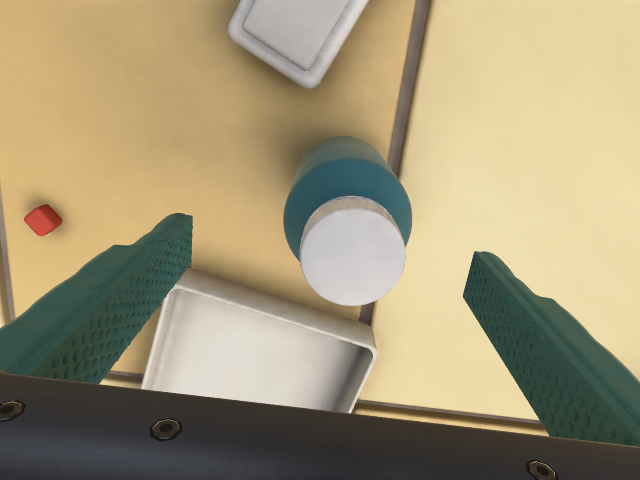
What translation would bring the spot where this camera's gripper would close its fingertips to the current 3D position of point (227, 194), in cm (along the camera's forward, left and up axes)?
(7.7, 6.4, 3.7)

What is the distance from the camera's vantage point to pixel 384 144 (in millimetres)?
273

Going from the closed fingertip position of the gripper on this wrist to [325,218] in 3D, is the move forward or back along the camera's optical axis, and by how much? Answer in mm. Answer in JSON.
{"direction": "back", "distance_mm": 55}

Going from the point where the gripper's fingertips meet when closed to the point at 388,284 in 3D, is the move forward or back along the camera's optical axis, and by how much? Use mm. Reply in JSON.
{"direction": "back", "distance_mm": 47}

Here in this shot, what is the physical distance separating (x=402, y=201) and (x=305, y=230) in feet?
0.163

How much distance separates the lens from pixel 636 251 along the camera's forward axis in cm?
29.3

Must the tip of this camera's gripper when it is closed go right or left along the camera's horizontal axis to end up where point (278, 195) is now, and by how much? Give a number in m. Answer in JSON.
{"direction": "left", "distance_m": 0.032}

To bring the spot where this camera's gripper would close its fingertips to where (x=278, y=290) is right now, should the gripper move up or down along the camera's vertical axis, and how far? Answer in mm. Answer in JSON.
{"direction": "down", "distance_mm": 27}

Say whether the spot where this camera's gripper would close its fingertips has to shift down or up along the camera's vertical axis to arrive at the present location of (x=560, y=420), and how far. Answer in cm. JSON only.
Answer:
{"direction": "down", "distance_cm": 4.2}

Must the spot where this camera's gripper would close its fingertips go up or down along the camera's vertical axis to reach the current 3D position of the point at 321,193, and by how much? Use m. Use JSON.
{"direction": "up", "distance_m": 0.027}

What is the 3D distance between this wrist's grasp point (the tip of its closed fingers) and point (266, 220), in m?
0.093

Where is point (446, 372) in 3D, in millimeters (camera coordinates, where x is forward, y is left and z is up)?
(327, -92, -97)

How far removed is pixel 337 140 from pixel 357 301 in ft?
0.374

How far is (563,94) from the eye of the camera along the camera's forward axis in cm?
26.1

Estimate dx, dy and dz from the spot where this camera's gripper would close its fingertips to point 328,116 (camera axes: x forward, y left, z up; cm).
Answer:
(6.0, 0.0, 8.2)

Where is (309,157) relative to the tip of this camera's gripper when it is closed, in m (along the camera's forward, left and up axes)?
(0.024, 0.011, 0.051)

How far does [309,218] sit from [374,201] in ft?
0.083

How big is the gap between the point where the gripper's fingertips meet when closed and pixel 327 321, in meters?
0.098

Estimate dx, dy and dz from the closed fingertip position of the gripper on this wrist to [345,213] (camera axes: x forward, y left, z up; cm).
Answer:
(-5.5, -0.4, 1.7)

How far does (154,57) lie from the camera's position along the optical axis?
10.17 inches
